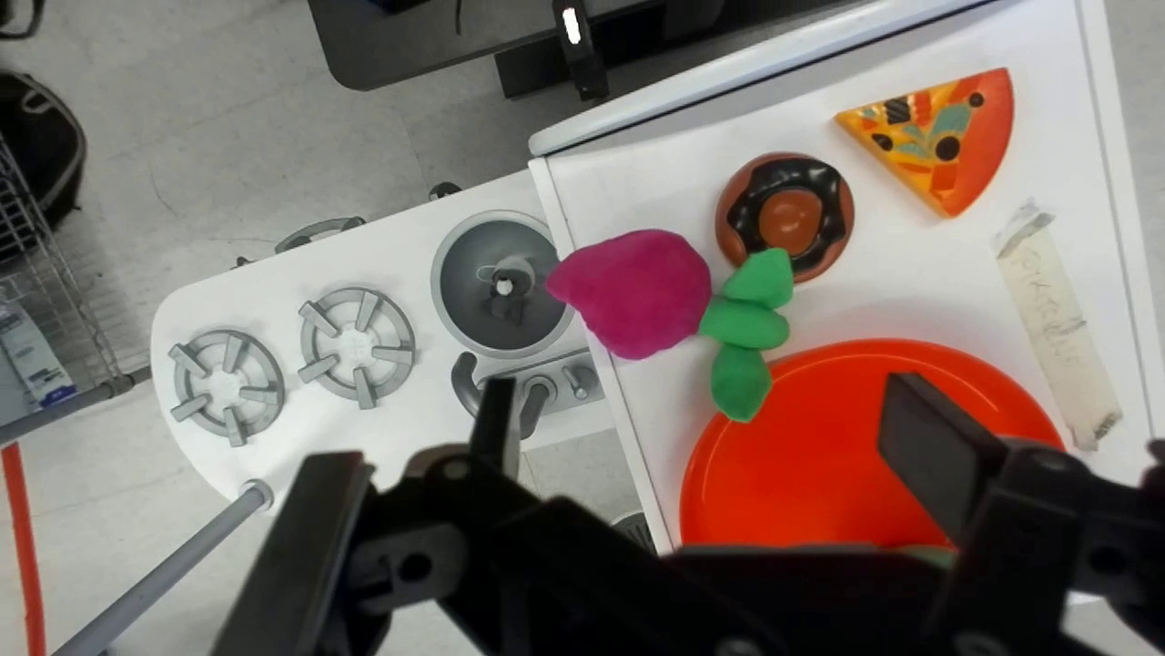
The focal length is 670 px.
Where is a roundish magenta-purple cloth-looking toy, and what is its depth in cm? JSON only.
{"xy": [633, 281], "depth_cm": 28.9}
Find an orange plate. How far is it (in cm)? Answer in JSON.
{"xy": [790, 484], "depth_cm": 34.2}
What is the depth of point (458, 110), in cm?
113.9
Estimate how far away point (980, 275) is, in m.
0.313
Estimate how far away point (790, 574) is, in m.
0.092
